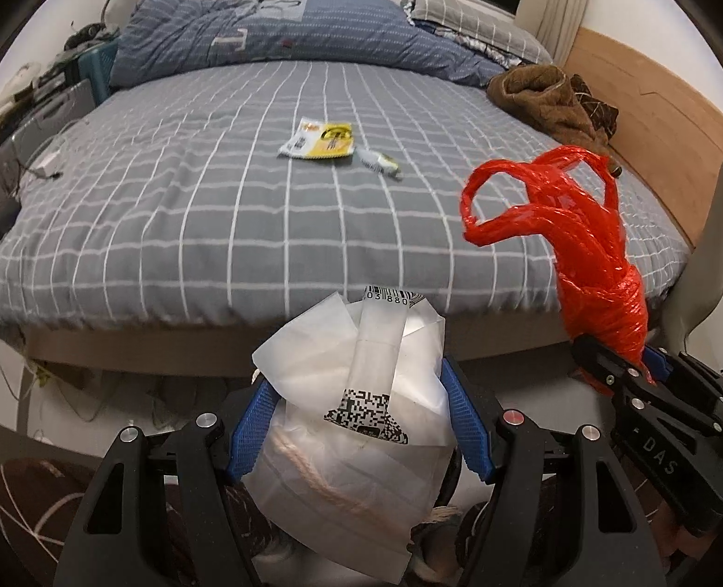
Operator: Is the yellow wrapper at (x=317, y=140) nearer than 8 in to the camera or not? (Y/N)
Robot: N
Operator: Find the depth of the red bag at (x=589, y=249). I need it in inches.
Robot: Estimated at 4.3 in.
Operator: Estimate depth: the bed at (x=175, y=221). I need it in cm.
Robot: About 21.7 cm.
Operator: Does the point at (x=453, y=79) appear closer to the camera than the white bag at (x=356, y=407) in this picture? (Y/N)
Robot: N
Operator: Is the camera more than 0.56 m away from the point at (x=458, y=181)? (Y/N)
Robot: N
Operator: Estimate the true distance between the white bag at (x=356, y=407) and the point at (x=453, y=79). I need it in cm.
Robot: Close to 113.2 cm.
